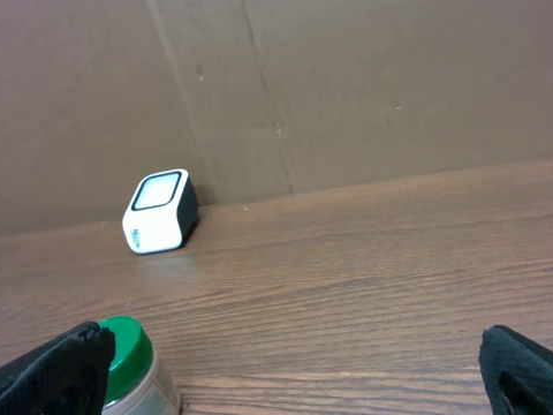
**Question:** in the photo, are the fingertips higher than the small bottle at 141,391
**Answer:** yes

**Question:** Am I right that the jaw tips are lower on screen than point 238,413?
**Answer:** no

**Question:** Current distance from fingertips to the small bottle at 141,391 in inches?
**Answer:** 8.5

